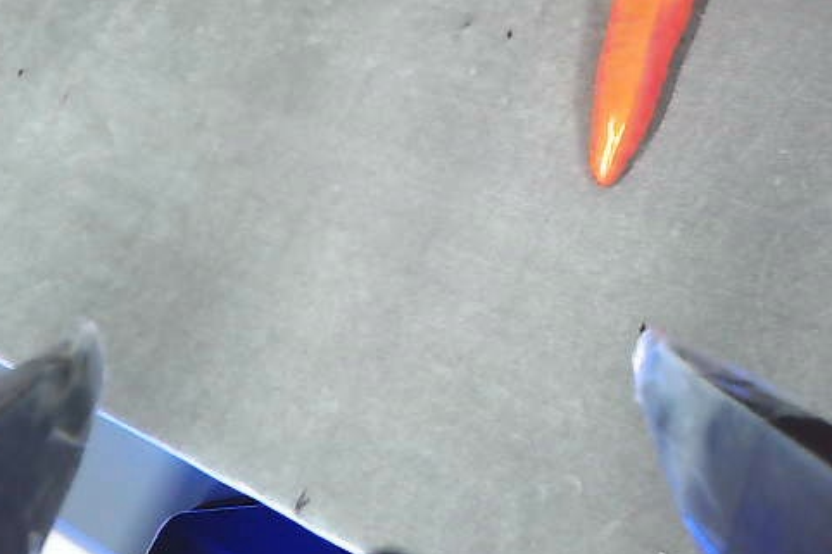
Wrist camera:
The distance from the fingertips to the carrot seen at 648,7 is 27.6 cm.
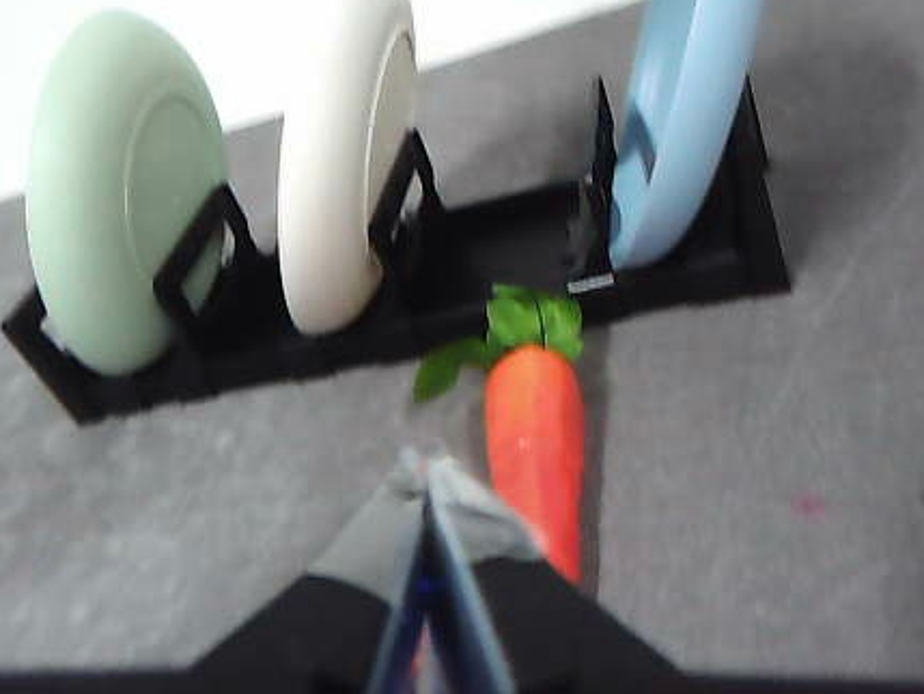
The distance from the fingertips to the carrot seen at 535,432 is 24.3 cm.
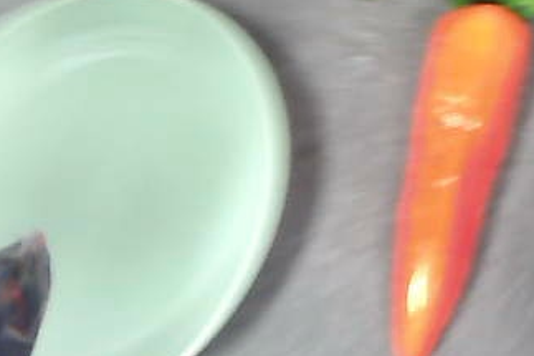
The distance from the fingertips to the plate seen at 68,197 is 24.5 cm.
